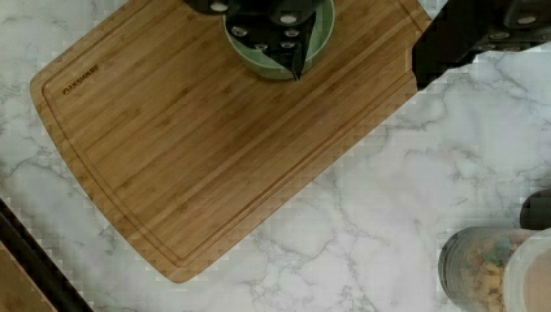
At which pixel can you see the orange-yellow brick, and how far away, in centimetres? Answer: no orange-yellow brick in this image
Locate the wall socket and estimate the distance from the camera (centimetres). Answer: no wall socket in this image
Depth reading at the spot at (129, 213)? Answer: about 43.6 cm
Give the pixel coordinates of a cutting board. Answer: (195, 143)
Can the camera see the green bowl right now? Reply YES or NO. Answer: YES
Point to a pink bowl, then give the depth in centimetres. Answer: not in the image
